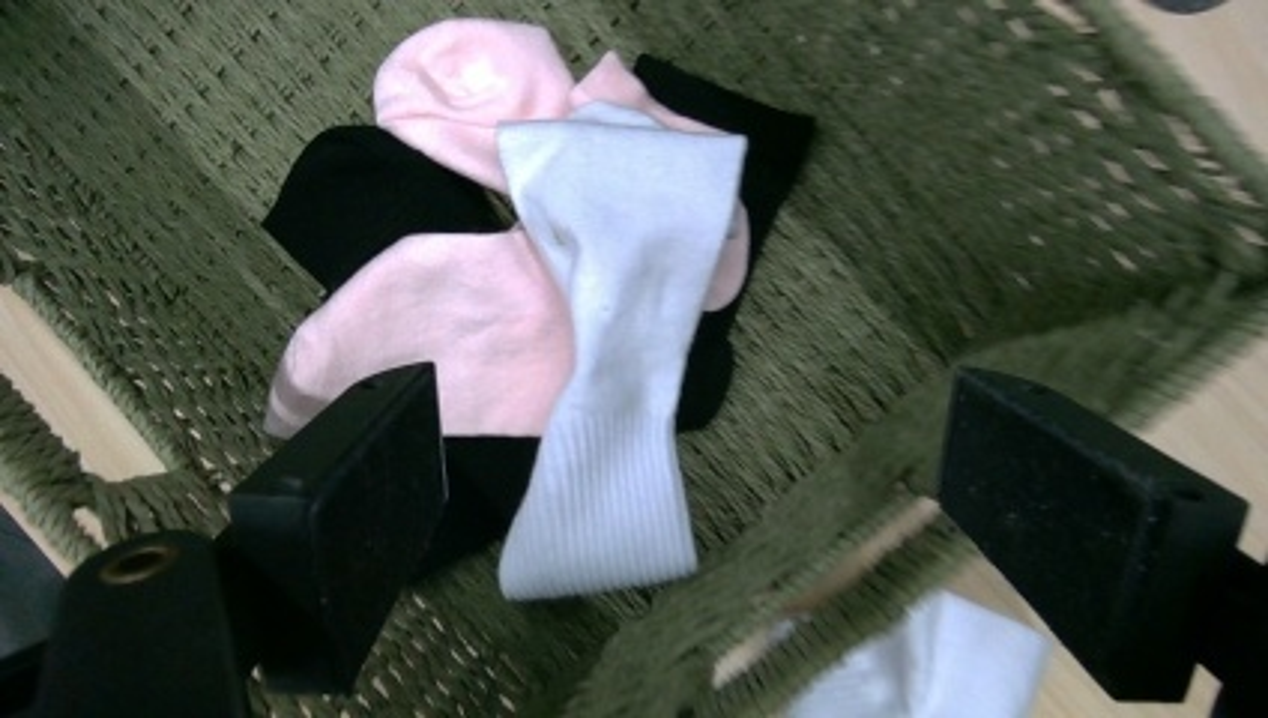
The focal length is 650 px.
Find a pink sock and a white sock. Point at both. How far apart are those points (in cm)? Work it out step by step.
Pink sock: at (450, 303), depth ≈ 23.3 cm
White sock: at (623, 183), depth ≈ 20.3 cm
Difference in the image plane ≈ 7.2 cm
Depth difference = 23.3 - 20.3 = 3.0 cm
Straight-line distance = sqrt(difference in the image plane^2 + depth difference^2) = sqrt(7.2^2 + 3.0^2) = 7.8 cm
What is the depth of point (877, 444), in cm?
22.9
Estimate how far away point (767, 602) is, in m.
0.19
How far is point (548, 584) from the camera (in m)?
0.22
